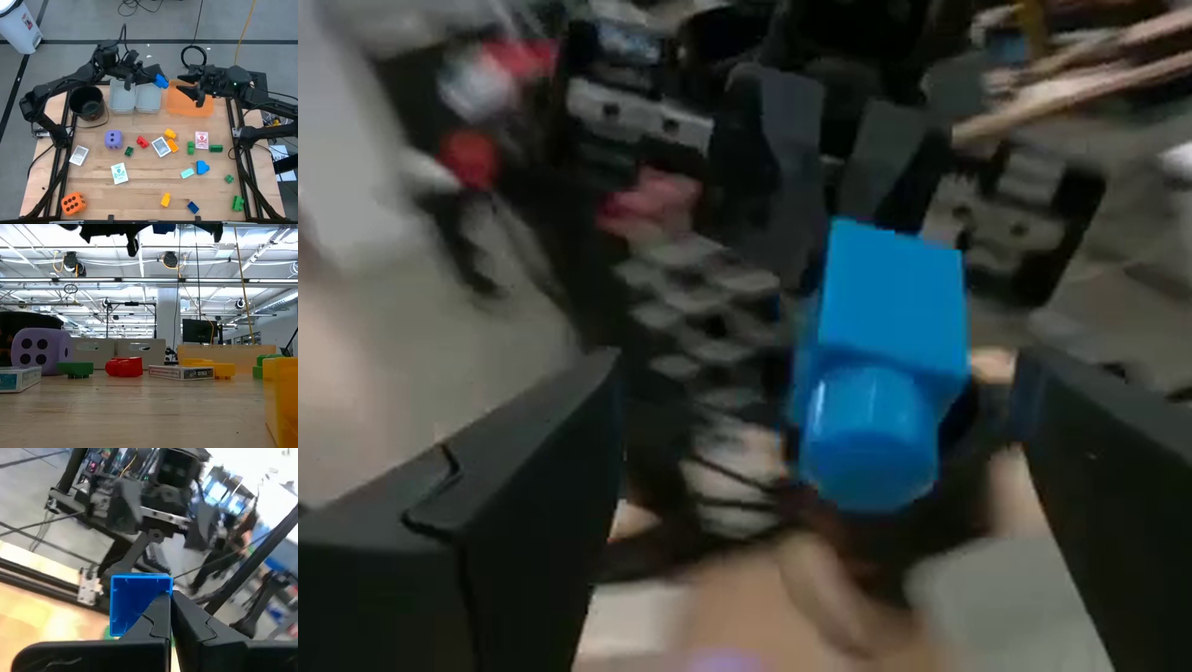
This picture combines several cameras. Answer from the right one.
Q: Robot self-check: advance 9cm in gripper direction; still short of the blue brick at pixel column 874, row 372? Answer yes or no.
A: no
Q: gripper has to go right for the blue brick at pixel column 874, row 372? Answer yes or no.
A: yes
